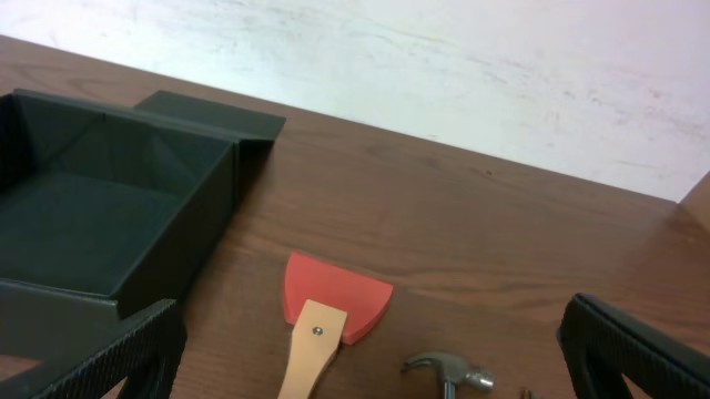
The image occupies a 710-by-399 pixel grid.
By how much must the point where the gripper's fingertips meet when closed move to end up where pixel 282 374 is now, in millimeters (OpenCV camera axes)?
(-47, 86, 151)

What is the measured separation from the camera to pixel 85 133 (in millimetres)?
331

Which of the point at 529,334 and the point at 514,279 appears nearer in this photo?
the point at 529,334

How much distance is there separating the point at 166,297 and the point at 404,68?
438 millimetres

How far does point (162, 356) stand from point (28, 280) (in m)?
0.261

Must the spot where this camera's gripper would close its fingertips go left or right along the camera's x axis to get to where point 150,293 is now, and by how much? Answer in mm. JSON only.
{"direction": "left", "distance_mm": 122}

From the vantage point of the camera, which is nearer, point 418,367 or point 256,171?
point 418,367

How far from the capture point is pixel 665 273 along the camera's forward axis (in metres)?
0.438

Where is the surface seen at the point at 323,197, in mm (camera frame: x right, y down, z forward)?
(-33, 0, 421)

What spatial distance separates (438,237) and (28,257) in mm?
370

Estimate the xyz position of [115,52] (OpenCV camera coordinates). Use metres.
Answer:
(-0.382, -0.236, 0.578)

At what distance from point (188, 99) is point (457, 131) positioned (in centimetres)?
42.0

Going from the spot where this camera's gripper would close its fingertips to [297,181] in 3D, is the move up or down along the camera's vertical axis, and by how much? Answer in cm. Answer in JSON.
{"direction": "up", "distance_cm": 5.5}

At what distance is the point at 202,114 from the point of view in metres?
0.506

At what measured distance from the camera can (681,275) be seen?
443 mm

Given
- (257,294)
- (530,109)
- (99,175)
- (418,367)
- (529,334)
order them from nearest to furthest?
(418,367) < (257,294) < (529,334) < (99,175) < (530,109)

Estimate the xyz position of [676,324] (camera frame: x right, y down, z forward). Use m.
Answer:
(0.334, 0.130, 0.368)

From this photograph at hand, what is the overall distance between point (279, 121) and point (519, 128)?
0.372 metres

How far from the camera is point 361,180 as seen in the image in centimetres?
46.6

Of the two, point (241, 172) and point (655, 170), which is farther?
point (655, 170)

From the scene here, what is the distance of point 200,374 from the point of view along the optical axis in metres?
0.234

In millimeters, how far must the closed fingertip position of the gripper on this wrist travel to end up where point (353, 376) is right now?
184

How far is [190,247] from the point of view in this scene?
269 mm

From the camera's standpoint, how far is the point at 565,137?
0.559 m

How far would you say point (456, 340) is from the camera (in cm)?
29.7

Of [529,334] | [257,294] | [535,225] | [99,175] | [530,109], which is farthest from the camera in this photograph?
[530,109]
